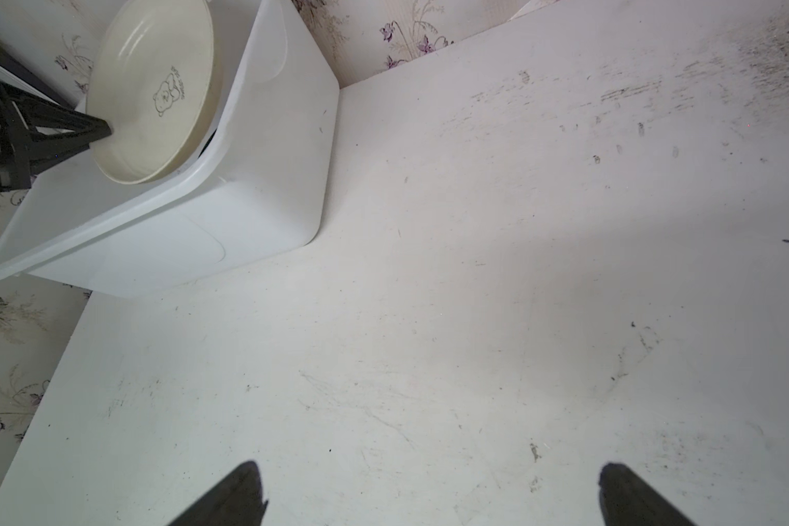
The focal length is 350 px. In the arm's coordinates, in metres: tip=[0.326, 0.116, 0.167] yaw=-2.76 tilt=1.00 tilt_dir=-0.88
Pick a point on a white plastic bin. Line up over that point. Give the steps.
White plastic bin: pixel (94, 233)
Spot straight below the gripper: (531, 475)
Gap right in the image ≈ -0.363 m
Gap up in the image ≈ 0.188 m
Image right, in the arm's axes = (cos(yaw), sin(yaw)) = (cos(-2.76), sin(-2.76)) = (-0.928, -0.372)
Image up, in the arm's axes = (-sin(yaw), cos(yaw)) = (0.372, -0.928)
Move = gap right * image right + gap up * image up = -0.363 * (-0.928, -0.372) + 0.188 * (0.372, -0.928) = (0.407, -0.039) m
Target = tip + move = (0.326, 0.116) + (0.407, -0.039) = (0.733, 0.077) m
Distance to move = sqrt(0.407^2 + (-0.039)^2) = 0.409 m
Lined up before the move (within 0.02 m)? 0.409 >= 0.02, so no
